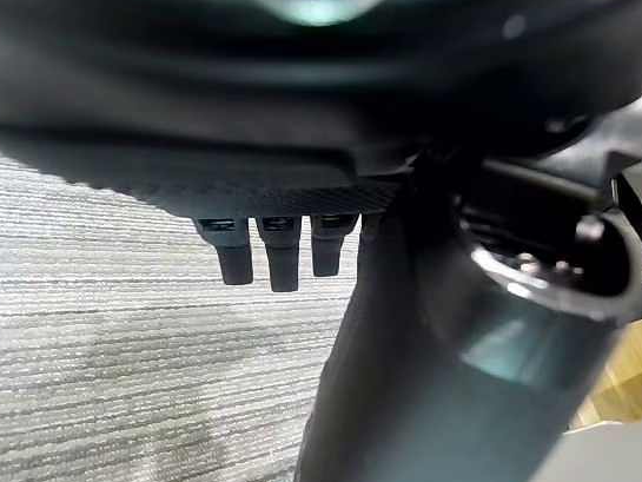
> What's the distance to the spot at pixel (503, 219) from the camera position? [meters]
0.064
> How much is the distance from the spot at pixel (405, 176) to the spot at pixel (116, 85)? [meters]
0.052
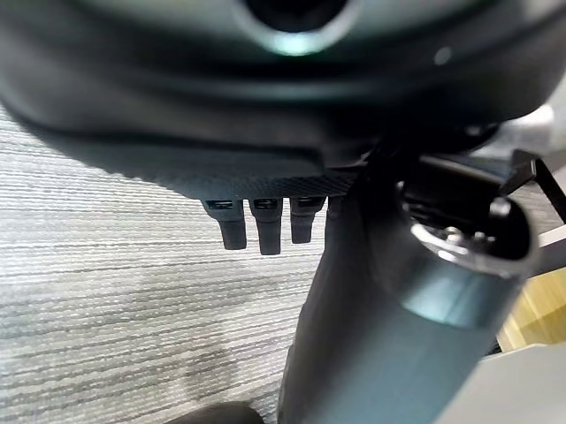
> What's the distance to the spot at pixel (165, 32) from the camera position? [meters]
0.041
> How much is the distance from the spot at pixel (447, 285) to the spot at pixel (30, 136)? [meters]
0.328
